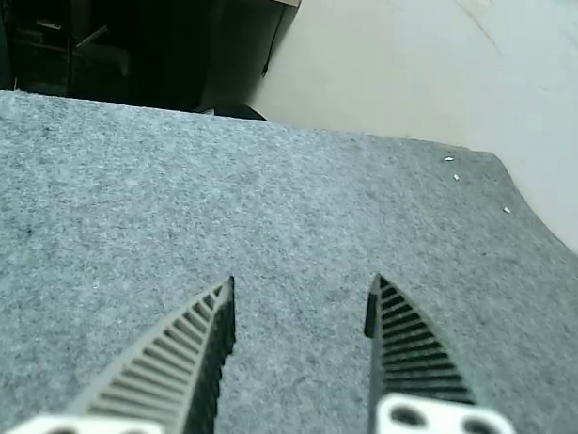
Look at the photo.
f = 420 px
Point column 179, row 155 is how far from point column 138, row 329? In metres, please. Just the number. 0.141
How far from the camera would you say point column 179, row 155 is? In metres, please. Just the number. 0.306
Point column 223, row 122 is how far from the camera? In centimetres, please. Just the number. 35.4
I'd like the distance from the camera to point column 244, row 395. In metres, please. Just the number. 0.199
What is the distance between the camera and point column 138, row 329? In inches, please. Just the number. 8.1
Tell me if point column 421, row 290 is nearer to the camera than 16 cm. no
